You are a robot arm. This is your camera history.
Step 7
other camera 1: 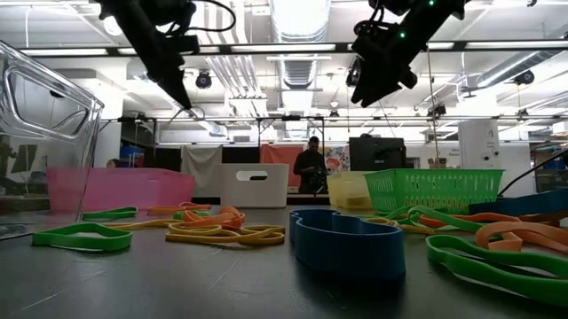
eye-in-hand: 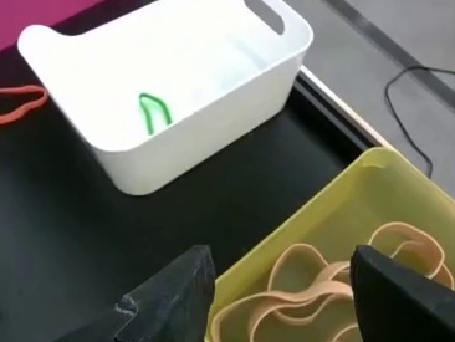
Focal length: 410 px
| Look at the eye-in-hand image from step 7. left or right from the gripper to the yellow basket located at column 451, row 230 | Right |
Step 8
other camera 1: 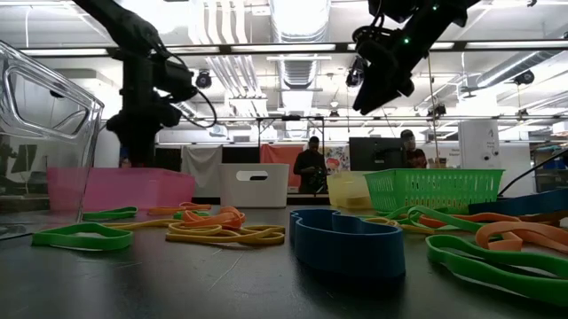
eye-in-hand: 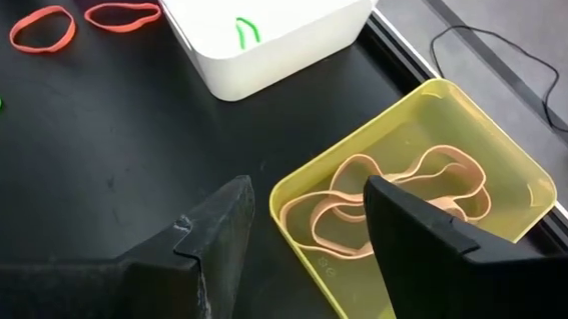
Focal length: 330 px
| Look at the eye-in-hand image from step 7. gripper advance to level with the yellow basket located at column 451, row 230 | 16 cm |
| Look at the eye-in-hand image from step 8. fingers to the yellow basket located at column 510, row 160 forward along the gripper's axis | 14 cm |
